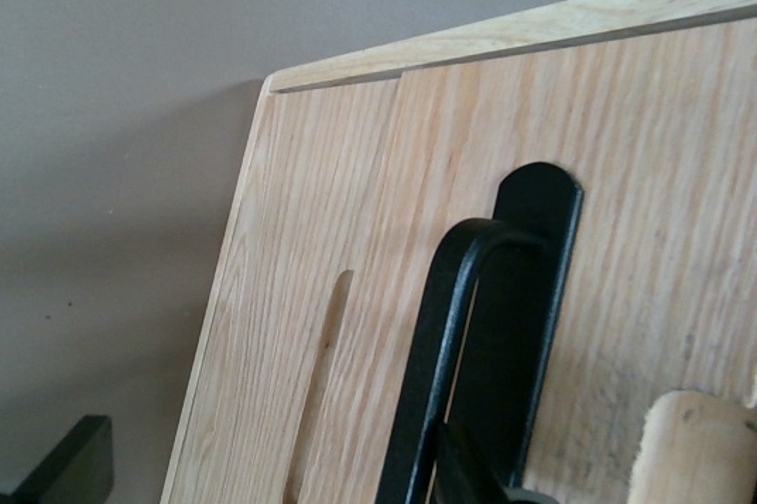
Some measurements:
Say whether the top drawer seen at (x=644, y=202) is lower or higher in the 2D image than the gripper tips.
Higher
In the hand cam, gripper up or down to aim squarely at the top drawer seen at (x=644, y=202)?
Up
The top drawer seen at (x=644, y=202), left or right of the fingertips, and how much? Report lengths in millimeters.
Right: 98 mm
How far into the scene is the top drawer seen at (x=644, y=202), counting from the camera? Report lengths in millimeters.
Roughly 140 mm
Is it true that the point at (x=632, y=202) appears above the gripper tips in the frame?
Yes
